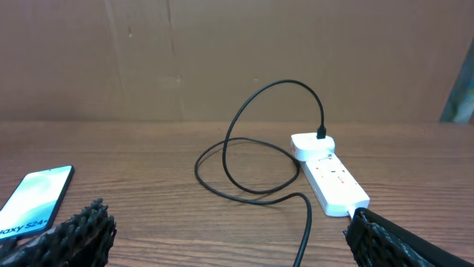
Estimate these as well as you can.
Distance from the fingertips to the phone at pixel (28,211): 16 inches.
